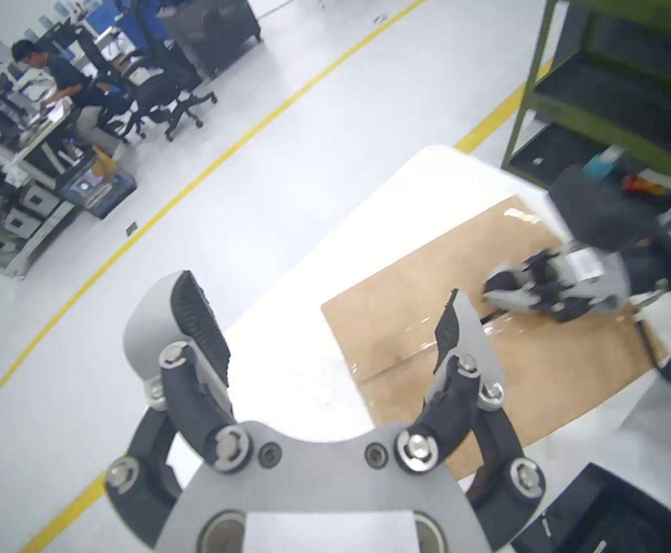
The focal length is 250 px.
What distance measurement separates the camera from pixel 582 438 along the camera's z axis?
11.75 inches

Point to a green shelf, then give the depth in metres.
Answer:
(577,78), 0.741 metres

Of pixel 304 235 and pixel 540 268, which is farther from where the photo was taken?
pixel 304 235

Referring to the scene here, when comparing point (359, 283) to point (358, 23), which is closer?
point (359, 283)

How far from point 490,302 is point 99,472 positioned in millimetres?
2008

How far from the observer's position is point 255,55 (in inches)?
105.89

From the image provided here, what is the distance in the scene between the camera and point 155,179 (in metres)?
2.248

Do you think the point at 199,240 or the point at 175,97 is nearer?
the point at 199,240

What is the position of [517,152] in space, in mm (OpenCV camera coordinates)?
(829, -549, 1037)

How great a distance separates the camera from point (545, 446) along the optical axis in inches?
12.29

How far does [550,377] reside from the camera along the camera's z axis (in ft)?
0.793

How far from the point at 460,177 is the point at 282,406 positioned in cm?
61.4

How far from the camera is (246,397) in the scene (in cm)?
51.1

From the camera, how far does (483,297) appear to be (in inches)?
11.34

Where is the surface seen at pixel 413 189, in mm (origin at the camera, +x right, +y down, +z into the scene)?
(201, -208, 574)

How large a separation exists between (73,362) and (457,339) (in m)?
2.442

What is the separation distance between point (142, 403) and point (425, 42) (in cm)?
311.1

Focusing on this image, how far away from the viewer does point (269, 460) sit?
0.061 meters
